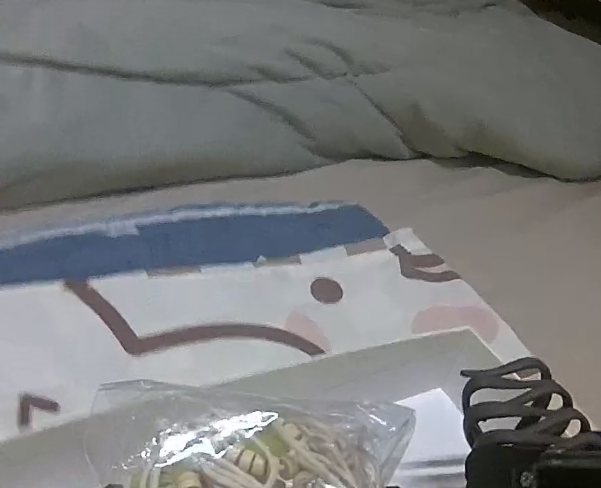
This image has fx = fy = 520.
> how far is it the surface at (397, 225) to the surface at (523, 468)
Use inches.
about 15.8 inches
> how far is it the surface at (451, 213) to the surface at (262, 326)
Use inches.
about 13.3 inches
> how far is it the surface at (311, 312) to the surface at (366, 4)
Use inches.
about 25.7 inches
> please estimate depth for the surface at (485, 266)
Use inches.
about 19.7 inches
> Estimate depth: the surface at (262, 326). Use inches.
about 13.0 inches
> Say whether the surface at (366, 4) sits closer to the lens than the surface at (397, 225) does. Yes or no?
no
